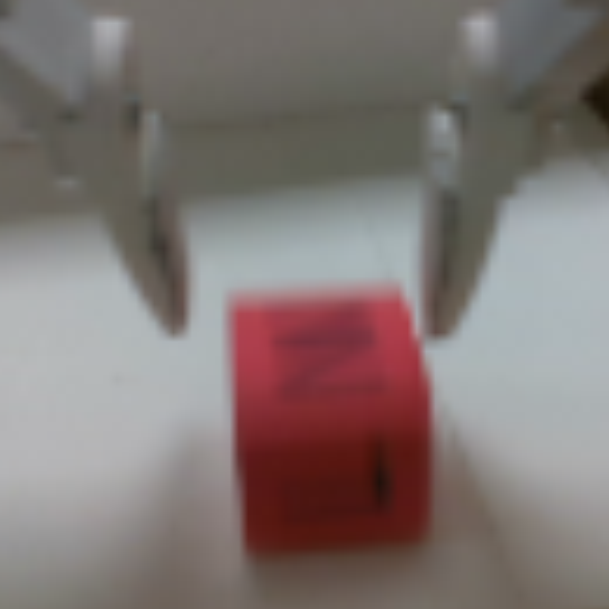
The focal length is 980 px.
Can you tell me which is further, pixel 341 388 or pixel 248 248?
pixel 248 248

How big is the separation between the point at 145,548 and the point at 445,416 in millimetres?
69

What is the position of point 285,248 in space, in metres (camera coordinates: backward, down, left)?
(-0.259, -0.015, 0.005)

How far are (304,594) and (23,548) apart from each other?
5.4cm

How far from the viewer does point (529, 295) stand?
24.6 cm

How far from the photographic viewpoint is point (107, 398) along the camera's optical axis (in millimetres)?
219

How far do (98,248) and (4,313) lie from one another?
1.22 inches

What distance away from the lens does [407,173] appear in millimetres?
284

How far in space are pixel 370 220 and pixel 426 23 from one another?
0.226 ft

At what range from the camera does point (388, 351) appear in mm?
177

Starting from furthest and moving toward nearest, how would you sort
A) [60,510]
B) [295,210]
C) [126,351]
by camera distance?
[295,210] > [126,351] > [60,510]

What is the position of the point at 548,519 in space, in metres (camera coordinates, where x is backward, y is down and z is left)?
(-0.195, 0.043, -0.048)

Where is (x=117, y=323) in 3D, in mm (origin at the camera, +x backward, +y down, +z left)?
(-238, 4, 45)

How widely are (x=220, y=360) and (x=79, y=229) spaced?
6.3 centimetres

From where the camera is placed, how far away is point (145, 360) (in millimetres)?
228

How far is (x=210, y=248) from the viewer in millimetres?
259

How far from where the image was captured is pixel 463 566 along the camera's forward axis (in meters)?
0.187

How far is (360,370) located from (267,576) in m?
0.044

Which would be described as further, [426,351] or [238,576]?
[426,351]

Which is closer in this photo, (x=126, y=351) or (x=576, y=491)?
(x=576, y=491)

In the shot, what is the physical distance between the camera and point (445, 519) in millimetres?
195

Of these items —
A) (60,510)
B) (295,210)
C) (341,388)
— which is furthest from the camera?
(295,210)

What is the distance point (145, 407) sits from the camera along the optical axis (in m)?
0.217
